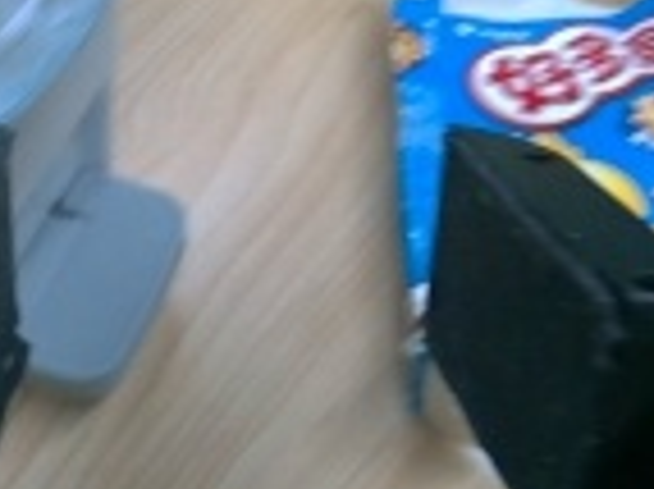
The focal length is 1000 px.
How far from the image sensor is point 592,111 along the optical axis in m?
0.347

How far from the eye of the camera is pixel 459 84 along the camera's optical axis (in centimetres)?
35.4

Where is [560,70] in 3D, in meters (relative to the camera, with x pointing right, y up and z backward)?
(0.078, 0.060, -0.359)

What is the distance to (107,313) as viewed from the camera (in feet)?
0.870

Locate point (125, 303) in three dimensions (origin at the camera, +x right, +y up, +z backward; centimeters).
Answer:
(-5.6, -1.6, -26.7)

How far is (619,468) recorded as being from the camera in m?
0.088

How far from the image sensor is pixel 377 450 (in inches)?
11.31

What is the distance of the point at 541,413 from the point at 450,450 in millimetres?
202

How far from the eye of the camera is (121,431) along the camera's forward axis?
0.277 meters

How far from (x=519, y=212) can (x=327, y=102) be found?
27.4 centimetres

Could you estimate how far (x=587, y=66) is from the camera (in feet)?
1.180

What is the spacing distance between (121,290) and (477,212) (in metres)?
0.180

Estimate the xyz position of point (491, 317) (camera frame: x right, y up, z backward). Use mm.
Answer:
(16, -7, -103)

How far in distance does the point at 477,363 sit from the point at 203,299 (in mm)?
209

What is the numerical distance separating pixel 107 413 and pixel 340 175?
0.390ft

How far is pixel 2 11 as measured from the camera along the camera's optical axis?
0.160 metres

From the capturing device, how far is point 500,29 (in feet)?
1.219
